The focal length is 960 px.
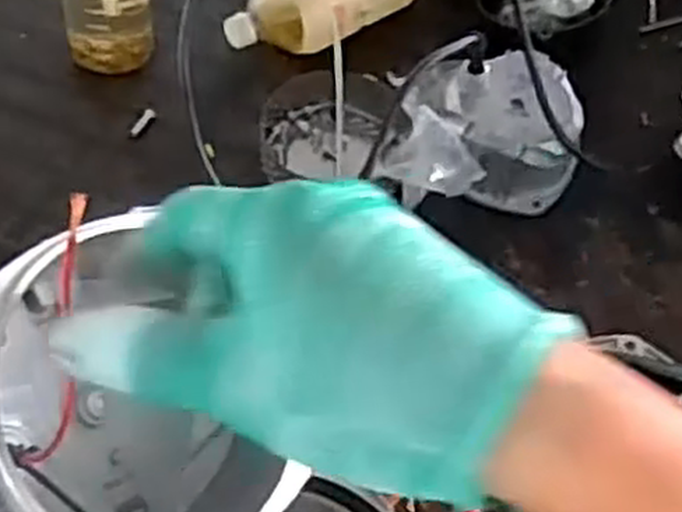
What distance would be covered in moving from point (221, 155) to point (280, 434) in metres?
0.633

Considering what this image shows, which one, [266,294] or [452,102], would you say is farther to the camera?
[452,102]

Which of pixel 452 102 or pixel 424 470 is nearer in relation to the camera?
pixel 424 470

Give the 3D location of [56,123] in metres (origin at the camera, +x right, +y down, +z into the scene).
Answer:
(-0.262, -0.122, 0.864)

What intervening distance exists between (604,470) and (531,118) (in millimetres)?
610

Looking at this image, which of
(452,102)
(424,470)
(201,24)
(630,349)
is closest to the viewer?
(424,470)

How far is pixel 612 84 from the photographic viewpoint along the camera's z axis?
3.211 feet

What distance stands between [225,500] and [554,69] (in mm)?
554

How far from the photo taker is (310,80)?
96.1cm

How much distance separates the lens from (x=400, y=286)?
253 millimetres

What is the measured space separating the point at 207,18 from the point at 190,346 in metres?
0.764

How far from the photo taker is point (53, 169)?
837mm

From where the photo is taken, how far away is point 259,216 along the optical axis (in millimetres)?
275

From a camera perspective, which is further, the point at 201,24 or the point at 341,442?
the point at 201,24

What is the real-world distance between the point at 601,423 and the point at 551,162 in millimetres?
603

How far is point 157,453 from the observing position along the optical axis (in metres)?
0.426

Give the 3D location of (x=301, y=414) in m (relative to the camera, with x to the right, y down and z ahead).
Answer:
(-0.011, 0.042, 0.258)

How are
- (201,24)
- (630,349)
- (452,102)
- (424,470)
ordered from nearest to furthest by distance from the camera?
(424,470) → (630,349) → (452,102) → (201,24)

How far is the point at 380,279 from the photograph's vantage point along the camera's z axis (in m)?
0.254

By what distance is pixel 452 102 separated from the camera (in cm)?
83.3

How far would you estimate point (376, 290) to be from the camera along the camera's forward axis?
0.253 m

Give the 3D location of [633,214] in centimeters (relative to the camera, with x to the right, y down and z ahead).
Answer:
(25.9, -3.7, 85.9)

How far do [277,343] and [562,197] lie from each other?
63.2 cm
